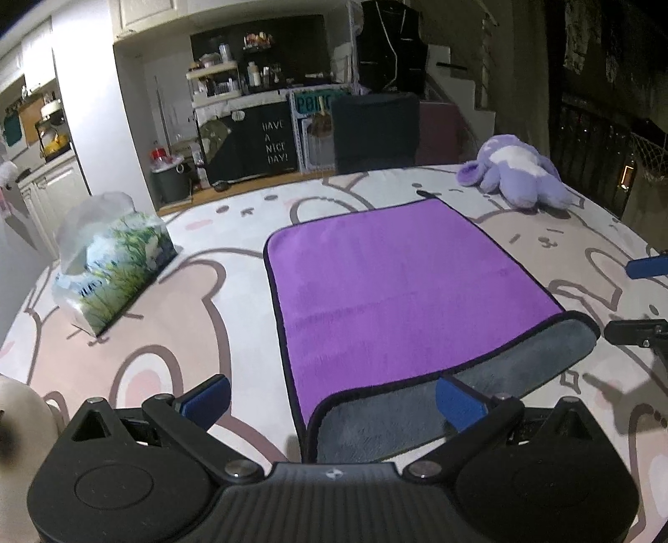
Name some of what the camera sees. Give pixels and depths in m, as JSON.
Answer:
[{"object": "grey underside", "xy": [495, 374], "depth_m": 0.216}, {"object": "purple towel", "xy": [393, 284], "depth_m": 0.321}, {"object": "purple plush toy", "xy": [518, 171], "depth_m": 0.428}, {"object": "tissue pack", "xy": [113, 267], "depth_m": 0.300}]

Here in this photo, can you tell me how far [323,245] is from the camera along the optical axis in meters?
0.382

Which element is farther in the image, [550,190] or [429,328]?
[550,190]

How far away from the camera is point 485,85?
172.1 cm

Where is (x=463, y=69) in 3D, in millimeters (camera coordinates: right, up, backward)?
(926, 1669, -1594)

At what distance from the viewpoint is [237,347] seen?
279mm

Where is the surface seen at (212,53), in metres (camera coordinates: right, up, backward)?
(-0.748, 1.566, -1.360)

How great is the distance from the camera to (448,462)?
0.063 m

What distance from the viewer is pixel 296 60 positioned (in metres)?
1.715

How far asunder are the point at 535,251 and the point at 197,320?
0.435m

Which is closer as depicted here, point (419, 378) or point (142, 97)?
point (419, 378)

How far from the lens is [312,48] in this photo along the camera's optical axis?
5.512 feet

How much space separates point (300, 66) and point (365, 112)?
1289 mm

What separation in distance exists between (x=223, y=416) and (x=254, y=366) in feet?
0.174

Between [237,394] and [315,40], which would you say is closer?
[237,394]

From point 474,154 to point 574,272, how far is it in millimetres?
2285

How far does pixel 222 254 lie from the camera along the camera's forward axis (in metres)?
0.399

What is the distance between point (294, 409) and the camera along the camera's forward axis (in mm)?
227
